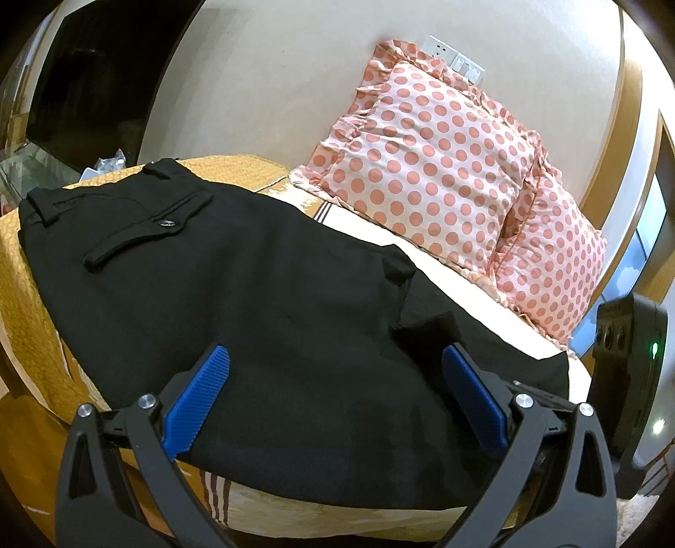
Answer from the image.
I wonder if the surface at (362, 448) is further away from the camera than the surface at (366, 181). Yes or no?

No.

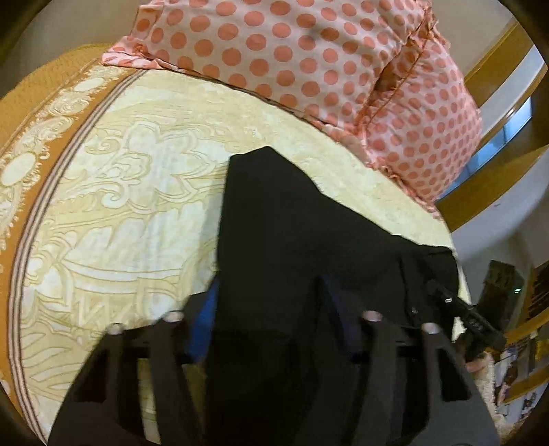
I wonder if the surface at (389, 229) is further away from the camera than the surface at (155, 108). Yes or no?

Yes.

